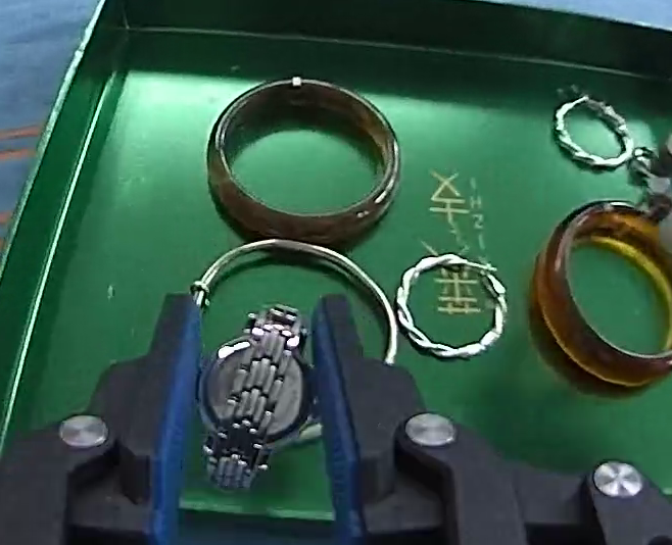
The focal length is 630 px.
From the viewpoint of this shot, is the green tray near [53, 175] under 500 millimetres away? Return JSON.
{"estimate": true}
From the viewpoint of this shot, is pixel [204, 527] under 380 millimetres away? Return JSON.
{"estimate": true}
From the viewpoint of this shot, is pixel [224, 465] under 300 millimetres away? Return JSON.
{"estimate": true}
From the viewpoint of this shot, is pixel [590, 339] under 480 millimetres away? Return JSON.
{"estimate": true}
